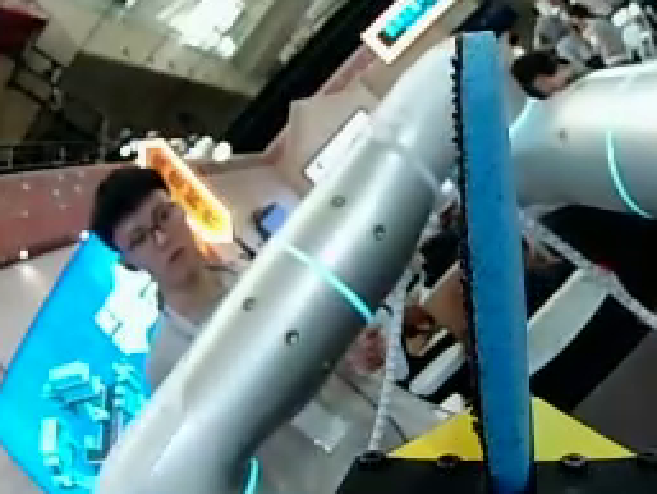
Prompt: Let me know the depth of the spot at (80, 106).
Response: 612 centimetres

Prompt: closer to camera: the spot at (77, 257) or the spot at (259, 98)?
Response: the spot at (77, 257)

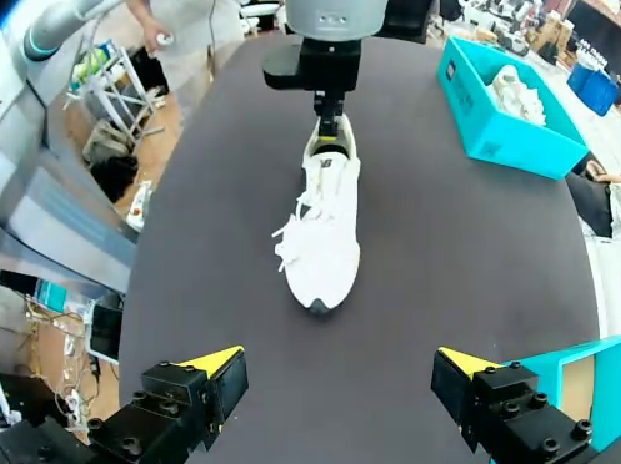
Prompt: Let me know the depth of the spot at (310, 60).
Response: 23 centimetres

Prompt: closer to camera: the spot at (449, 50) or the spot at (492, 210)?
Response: the spot at (492, 210)

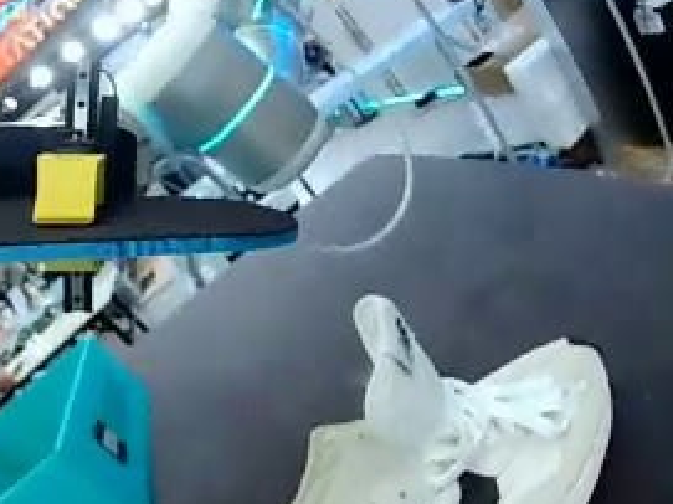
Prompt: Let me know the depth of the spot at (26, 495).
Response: 42 centimetres

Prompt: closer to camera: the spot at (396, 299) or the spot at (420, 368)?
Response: the spot at (420, 368)

